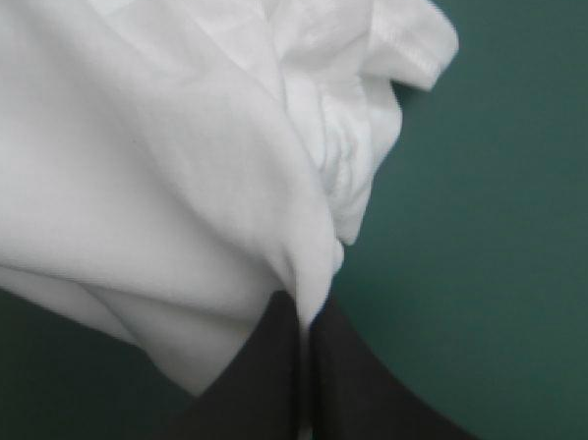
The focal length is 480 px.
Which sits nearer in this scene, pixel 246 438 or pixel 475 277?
pixel 246 438

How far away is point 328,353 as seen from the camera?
9.0 centimetres

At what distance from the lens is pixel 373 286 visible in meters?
0.186

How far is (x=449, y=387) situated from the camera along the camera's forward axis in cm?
18.7

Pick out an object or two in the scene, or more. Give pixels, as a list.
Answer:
- T-shirt (155, 151)

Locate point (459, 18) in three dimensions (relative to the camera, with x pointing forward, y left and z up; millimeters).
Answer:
(185, -64, 78)

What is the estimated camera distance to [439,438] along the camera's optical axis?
6.3 cm

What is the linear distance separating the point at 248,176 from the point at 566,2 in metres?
0.149

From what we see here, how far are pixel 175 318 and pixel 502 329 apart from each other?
122 mm

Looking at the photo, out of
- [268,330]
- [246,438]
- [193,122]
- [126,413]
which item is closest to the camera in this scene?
[246,438]

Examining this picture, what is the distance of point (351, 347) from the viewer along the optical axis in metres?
0.091

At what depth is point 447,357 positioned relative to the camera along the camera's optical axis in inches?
7.36

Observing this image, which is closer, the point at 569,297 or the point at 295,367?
the point at 295,367

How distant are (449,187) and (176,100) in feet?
0.353

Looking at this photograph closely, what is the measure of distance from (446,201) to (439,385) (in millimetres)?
69

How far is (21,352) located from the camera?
0.589 ft

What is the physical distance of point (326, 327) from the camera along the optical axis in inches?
3.87

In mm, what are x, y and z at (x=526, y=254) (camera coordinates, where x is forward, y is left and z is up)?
(188, -89, -13)
